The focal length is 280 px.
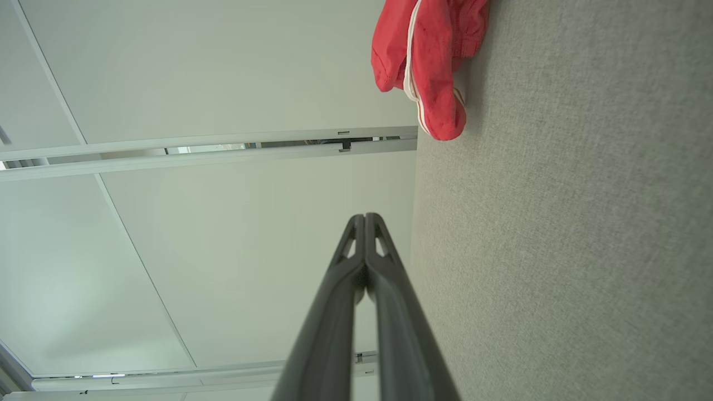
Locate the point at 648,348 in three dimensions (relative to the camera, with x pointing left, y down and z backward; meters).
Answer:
(-0.144, 0.074, -0.126)

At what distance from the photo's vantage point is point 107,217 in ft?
2.764

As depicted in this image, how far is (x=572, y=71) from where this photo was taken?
5.94 inches

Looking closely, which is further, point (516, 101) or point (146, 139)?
point (146, 139)

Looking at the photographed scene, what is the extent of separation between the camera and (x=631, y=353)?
134 mm

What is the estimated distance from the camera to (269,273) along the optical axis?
100.5 centimetres

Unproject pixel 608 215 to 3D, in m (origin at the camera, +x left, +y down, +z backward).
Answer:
(-0.132, 0.009, -0.139)

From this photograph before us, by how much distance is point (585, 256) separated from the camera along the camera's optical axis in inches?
6.06

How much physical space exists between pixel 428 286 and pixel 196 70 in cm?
75.8

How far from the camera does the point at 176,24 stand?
654mm

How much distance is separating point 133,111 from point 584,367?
98.8cm

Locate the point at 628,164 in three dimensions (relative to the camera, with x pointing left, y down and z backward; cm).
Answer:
(-13.2, -1.7, -12.8)

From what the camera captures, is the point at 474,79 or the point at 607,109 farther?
the point at 474,79

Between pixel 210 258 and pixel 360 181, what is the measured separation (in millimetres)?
585

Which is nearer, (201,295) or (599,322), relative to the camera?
(599,322)

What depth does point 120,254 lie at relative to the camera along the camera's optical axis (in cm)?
90.5

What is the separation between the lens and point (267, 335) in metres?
1.142

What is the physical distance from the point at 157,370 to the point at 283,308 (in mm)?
689

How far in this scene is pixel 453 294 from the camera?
0.322 m

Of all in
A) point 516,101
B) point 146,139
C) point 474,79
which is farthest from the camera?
point 146,139

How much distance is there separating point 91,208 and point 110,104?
347mm

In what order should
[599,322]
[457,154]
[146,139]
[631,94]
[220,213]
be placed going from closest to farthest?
[631,94]
[599,322]
[457,154]
[146,139]
[220,213]

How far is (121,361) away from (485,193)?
1.610 meters
